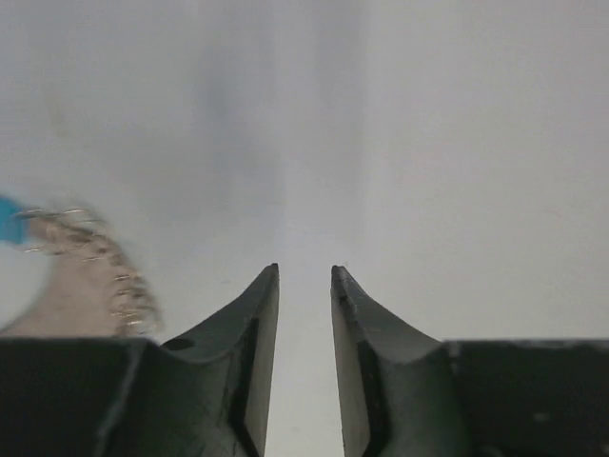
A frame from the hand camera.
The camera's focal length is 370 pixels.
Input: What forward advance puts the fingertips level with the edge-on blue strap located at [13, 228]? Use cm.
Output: It's 4.7cm.
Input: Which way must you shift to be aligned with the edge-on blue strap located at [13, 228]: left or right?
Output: Left, no doubt.
